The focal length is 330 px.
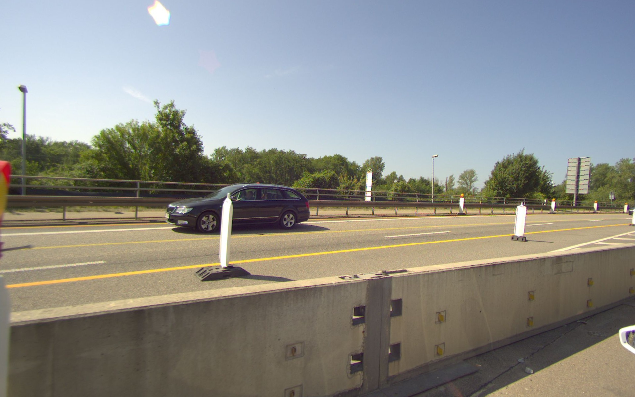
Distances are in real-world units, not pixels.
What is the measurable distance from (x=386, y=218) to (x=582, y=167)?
4844cm

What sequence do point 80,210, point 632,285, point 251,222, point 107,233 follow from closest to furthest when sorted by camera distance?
1. point 632,285
2. point 107,233
3. point 251,222
4. point 80,210

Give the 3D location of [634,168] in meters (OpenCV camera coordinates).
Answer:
(68.65, -6.87, 71.03)

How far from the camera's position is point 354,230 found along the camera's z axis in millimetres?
11607

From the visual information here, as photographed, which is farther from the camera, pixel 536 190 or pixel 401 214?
pixel 536 190

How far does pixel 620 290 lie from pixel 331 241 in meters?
5.97

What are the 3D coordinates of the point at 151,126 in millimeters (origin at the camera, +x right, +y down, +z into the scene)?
(-8628, -3670, 16728)

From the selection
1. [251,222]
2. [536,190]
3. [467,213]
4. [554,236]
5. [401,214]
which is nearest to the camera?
[251,222]

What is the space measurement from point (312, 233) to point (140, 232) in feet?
16.0

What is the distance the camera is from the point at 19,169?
13.4 m

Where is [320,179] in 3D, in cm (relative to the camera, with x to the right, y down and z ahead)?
(3, -143, 2235)

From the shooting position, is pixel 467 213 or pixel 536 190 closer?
pixel 467 213

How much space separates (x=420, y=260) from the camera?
723 cm

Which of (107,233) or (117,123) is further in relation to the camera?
(117,123)

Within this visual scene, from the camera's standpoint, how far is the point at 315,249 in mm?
7886

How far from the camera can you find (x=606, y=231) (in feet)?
52.6

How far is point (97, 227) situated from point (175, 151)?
7.01 m

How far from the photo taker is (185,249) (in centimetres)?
727

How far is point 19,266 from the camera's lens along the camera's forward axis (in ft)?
17.6

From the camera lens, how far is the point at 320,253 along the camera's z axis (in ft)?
24.5

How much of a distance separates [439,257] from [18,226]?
1143 cm

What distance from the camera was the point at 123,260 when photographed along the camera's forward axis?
6031mm

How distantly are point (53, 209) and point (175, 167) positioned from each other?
554 cm
